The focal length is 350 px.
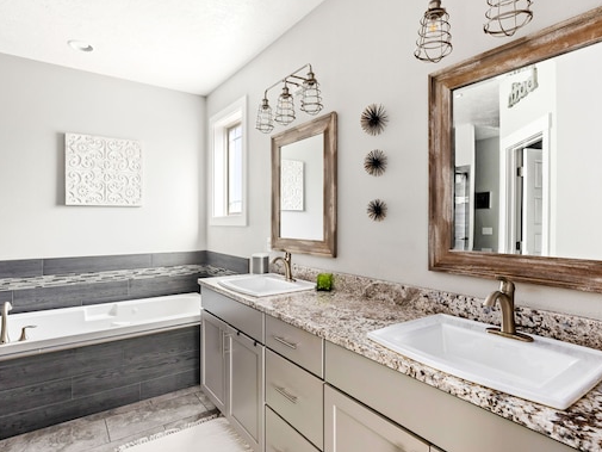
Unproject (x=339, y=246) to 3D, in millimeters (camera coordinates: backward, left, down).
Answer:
(-2139, -228, 122)

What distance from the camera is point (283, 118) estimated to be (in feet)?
8.46

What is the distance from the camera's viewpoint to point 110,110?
334 centimetres

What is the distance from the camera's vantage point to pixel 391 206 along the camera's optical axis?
5.95 ft

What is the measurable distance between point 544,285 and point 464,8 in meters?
1.15

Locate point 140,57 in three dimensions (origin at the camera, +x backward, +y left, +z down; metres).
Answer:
(-2.95, 1.37, -1.43)

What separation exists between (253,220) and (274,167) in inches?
21.7

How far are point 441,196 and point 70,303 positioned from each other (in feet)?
10.6

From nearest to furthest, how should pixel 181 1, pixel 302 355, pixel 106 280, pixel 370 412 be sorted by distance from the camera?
pixel 370 412 → pixel 302 355 → pixel 181 1 → pixel 106 280

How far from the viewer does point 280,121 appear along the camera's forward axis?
8.39 ft

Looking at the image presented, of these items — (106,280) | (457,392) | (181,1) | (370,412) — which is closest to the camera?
(457,392)

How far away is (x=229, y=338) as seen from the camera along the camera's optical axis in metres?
2.17

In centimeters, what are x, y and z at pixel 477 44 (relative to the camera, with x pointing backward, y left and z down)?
(-145, -72, -74)

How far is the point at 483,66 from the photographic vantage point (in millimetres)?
1418

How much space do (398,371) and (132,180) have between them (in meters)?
3.19

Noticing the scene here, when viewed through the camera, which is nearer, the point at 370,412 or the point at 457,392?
the point at 457,392

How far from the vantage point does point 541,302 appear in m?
1.26

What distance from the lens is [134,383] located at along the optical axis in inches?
102

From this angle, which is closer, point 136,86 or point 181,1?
point 181,1

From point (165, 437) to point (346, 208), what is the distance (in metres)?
1.81

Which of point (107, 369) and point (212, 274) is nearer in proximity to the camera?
point (107, 369)

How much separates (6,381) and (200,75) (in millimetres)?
2814

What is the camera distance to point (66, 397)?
236cm
